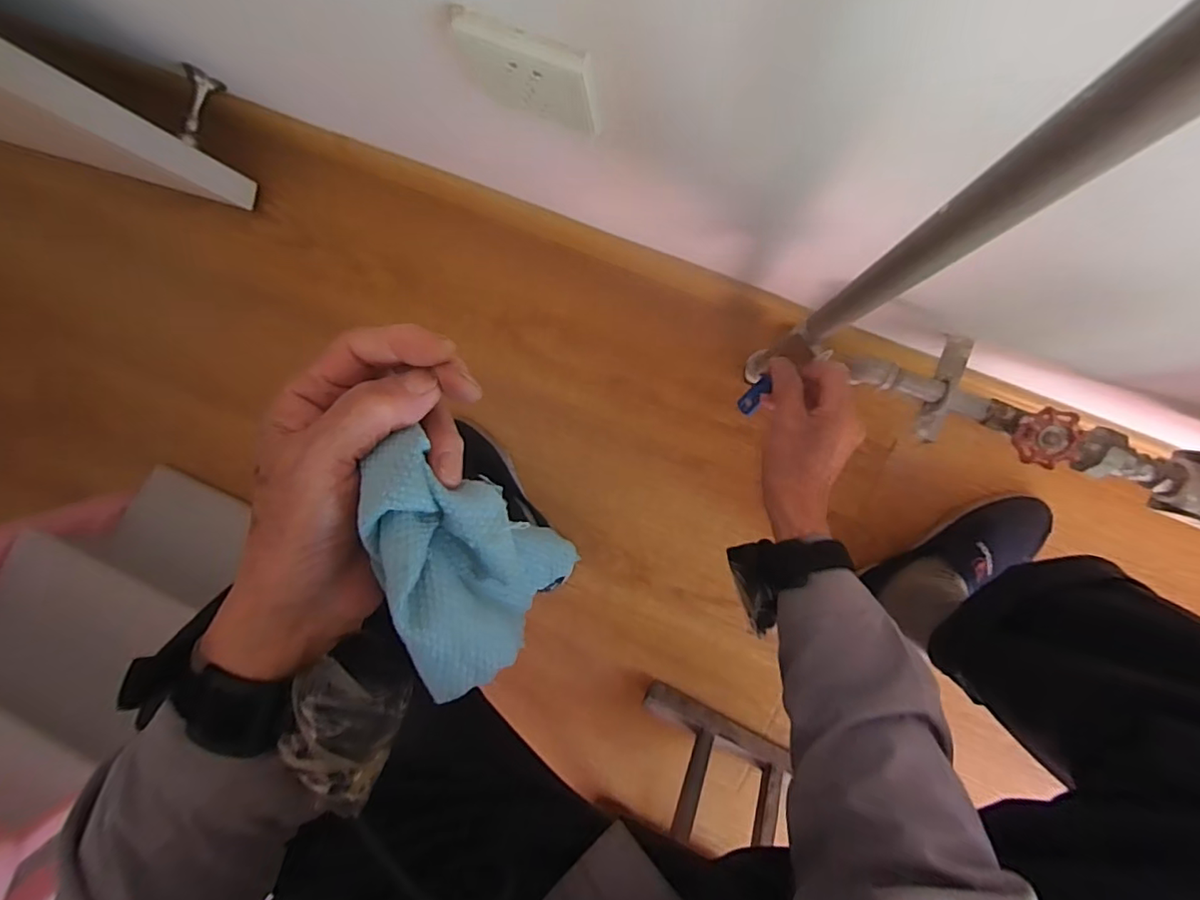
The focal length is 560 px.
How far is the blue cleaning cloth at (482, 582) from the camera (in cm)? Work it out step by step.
Edges: (359, 498), (522, 640)
Real span: about 10.0 cm
Span in the image = sqrt((522 - 359)^2 + (640 - 498)^2) = 216 px
Depth = focal length * real span / span in the image = 560 * 10.0 / 216 = 25.9 cm
